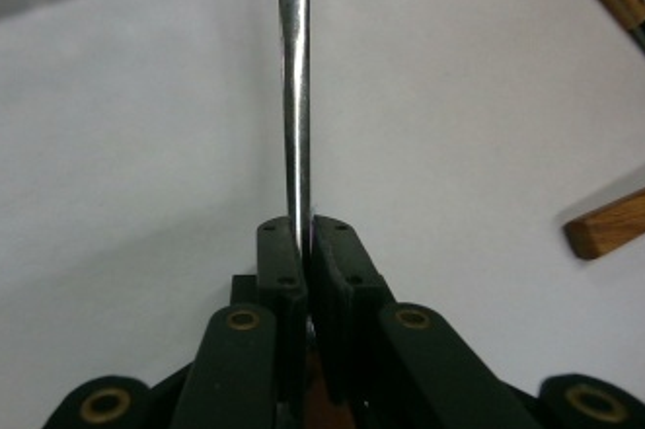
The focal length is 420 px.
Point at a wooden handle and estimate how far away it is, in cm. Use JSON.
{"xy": [601, 231], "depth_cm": 15.5}
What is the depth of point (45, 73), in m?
0.116
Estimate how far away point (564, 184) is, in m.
0.170
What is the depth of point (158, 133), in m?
0.122
